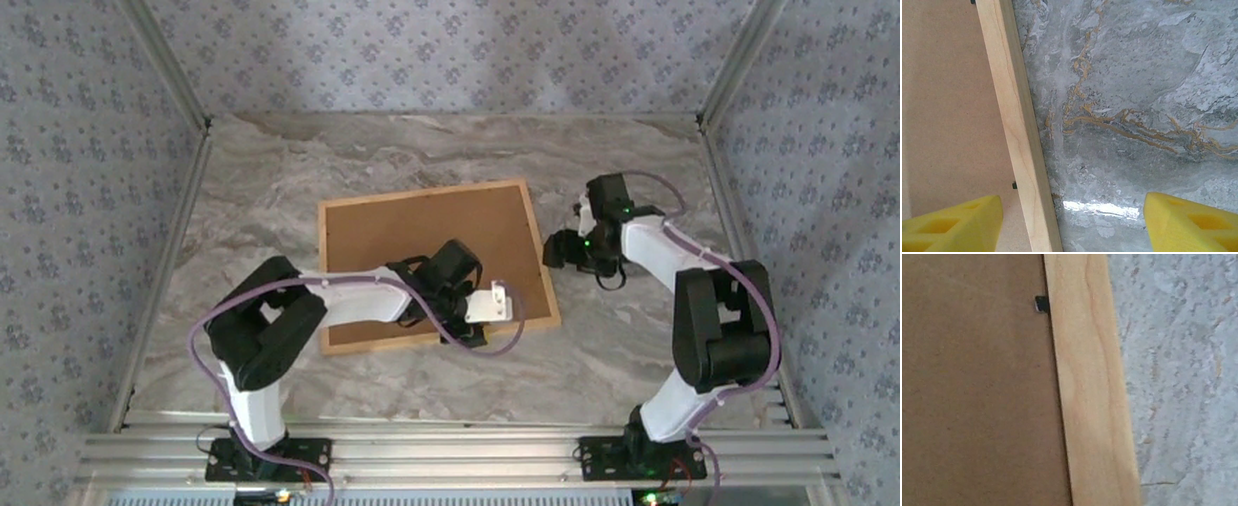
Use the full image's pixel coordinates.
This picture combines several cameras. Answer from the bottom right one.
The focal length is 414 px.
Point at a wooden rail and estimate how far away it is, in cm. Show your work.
Location: (1089, 402)
Endpoints: (1063, 416), (1128, 408)
Size in the image = sqrt((1128 - 1063)^2 + (416 - 408)^2) = 65 px
True size: about 1.6 cm
Depth = focal length * true size / size in the image = 414 * 1.6 / 65 = 10.2 cm
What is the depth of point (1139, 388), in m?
0.109
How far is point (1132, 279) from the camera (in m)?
0.114
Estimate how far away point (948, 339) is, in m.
0.114
